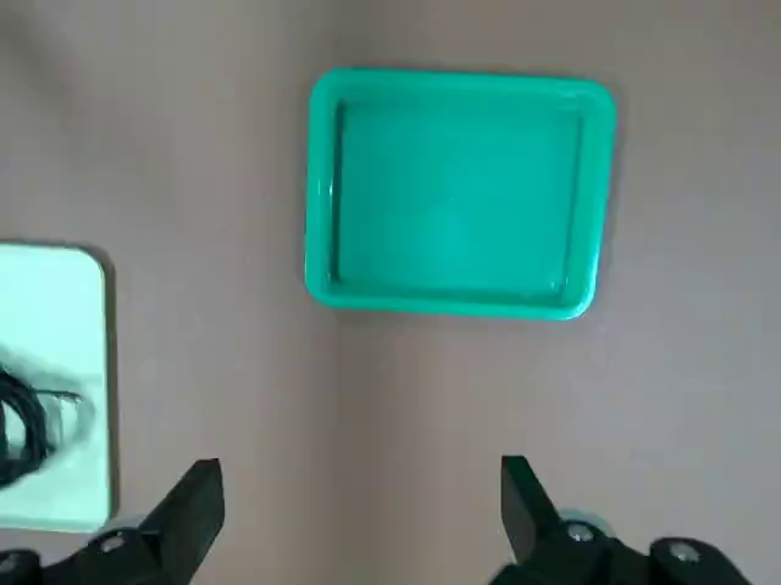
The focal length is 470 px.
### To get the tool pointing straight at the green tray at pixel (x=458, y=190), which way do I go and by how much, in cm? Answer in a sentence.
Move 8.4 cm to the right and 12.9 cm up to align with the green tray.

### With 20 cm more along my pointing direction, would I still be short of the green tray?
yes

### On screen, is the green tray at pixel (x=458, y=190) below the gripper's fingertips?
No.

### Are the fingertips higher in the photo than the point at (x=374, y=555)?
Yes.

